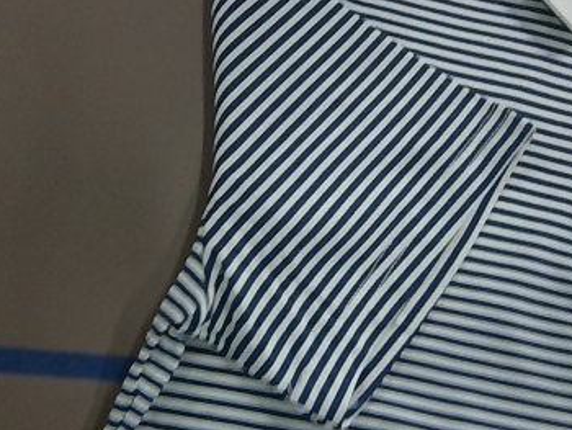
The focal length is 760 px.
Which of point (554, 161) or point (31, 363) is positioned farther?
point (554, 161)

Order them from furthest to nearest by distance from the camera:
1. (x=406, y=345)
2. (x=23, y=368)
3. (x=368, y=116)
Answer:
(x=368, y=116) > (x=406, y=345) > (x=23, y=368)

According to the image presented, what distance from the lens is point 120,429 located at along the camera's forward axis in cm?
28.4

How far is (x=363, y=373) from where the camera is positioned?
0.307 metres

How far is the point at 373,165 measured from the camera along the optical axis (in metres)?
0.332

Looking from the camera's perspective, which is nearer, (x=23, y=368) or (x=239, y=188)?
(x=23, y=368)

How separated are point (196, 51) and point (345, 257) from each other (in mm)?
112

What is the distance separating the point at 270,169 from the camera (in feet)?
1.054

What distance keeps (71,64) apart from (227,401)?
15.4 centimetres

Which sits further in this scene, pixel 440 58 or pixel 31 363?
pixel 440 58

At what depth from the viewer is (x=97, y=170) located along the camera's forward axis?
0.312 meters

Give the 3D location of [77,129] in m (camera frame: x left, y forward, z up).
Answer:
(0.087, 0.315, 0.035)

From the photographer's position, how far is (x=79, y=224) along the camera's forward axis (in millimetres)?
305

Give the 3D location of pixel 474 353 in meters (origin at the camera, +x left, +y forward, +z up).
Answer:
(-0.078, 0.319, -0.057)

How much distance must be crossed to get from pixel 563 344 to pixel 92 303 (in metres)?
0.197

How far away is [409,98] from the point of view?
0.346 m

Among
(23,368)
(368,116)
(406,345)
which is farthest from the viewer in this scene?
(368,116)

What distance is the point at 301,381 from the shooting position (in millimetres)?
298

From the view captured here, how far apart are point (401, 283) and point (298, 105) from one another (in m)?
0.089

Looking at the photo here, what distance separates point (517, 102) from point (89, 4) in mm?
202

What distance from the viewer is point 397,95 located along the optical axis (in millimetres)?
346

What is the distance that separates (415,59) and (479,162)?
0.057 metres

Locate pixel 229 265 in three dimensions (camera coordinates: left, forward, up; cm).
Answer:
(2.3, 30.5, -2.0)
